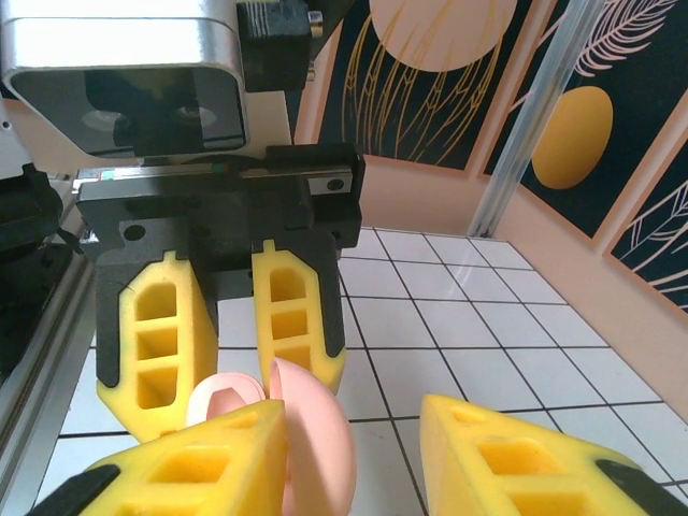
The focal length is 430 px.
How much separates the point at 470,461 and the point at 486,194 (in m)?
0.890

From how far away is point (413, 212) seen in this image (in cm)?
87.9

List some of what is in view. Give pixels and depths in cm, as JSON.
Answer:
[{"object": "case", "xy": [317, 440], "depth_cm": 9.2}]

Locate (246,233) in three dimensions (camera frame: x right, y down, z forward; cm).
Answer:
(-3.4, -1.0, 15.1)

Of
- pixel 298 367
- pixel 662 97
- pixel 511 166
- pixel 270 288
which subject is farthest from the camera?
pixel 511 166

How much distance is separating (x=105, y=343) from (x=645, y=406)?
647 millimetres

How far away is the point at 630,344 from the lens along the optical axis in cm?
61.3

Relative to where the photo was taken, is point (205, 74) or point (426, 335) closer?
point (205, 74)

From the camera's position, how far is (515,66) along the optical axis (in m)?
0.756

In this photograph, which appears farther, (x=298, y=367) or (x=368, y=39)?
(x=368, y=39)

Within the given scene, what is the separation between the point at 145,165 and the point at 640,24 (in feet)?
2.569

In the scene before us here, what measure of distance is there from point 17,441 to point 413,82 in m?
0.715

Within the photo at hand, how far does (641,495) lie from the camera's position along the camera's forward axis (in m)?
0.054

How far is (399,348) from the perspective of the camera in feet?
1.737

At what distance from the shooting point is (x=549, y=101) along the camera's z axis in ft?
2.553

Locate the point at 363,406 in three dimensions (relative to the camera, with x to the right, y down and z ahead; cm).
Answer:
(2.1, 15.1, 44.2)

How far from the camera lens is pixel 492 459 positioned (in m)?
0.070

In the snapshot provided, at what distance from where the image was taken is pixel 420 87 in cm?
74.2
